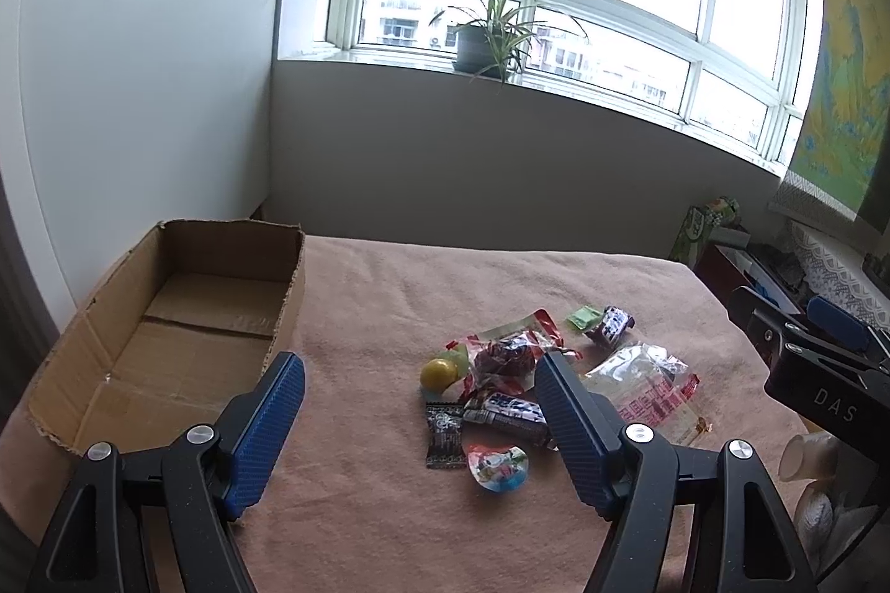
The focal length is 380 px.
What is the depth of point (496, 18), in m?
0.739
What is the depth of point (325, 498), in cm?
20.0
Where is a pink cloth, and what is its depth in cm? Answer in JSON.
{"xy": [363, 548], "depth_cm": 17.5}
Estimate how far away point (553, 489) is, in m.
0.219
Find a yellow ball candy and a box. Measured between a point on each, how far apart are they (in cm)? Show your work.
Yellow ball candy: at (439, 374), depth: about 27.8 cm
Box: at (184, 326), depth: about 29.2 cm
Difference in the image plane: about 22.7 cm
Depth difference = 29.2 - 27.8 = 1.4 cm
Distance = sqrt(difference in the image plane^2 + depth difference^2) = sqrt(22.7^2 + 1.4^2) = 22.7 cm
